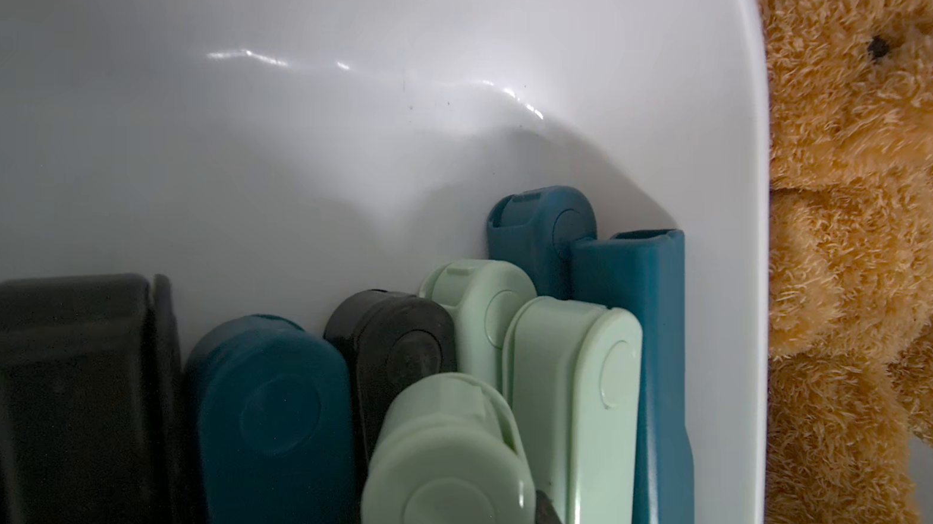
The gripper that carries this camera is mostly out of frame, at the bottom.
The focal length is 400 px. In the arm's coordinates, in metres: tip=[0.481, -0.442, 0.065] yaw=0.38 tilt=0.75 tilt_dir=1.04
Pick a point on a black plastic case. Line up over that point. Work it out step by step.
Black plastic case: pixel (390, 344)
Where the gripper would land: (453, 521)
Offset right in the picture ≈ -0.012 m
Offset up in the picture ≈ 0.040 m
Picture right, in the arm's axes = (cos(yaw), sin(yaw)) = (cos(0.38), sin(0.38)) = (0.929, 0.371)
Picture up, in the arm's axes = (-sin(yaw), cos(yaw)) = (-0.371, 0.929)
Move = offset right · picture right + offset up · picture up = -0.012 · (0.929, 0.371) + 0.040 · (-0.371, 0.929) = (-0.026, 0.033) m
New position = tip + move = (0.481, -0.442) + (-0.026, 0.033) = (0.455, -0.409) m
Length of the move = √((-0.026)² + 0.033²) = 0.042 m
Lined up before the move (within 0.02 m)? 0.042 ≥ 0.02, so no
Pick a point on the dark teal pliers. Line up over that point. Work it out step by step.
Dark teal pliers: pixel (272, 411)
Where the gripper would land: (453, 521)
Offset right in the picture ≈ -0.038 m
Offset up in the picture ≈ 0.030 m
Picture right, in the arm's axes = (cos(yaw), sin(yaw)) = (cos(0.38), sin(0.38)) = (0.929, 0.371)
Picture up, in the arm's axes = (-sin(yaw), cos(yaw)) = (-0.371, 0.929)
Move = offset right · picture right + offset up · picture up = -0.038 · (0.929, 0.371) + 0.030 · (-0.371, 0.929) = (-0.046, 0.014) m
New position = tip + move = (0.481, -0.442) + (-0.046, 0.014) = (0.435, -0.428) m
Length of the move = √((-0.046)² + 0.014²) = 0.048 m
Lined up before the move (within 0.02 m)? 0.048 ≥ 0.02, so no
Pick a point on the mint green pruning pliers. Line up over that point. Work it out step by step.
Mint green pruning pliers: pixel (448, 511)
Where the gripper would land: (453, 521)
Offset right in the picture ≈ -0.016 m
Offset up in the picture ≈ 0.016 m
Picture right, in the arm's axes = (cos(yaw), sin(yaw)) = (cos(0.38), sin(0.38)) = (0.929, 0.371)
Picture up, in the arm's axes = (-sin(yaw), cos(yaw)) = (-0.371, 0.929)
Move = offset right · picture right + offset up · picture up = -0.016 · (0.929, 0.371) + 0.016 · (-0.371, 0.929) = (-0.021, 0.009) m
New position = tip + move = (0.481, -0.442) + (-0.021, 0.009) = (0.460, -0.433) m
Length of the move = √((-0.021)² + 0.009²) = 0.023 m
Lined up before the move (within 0.02 m)? 0.023 ≥ 0.02, so no
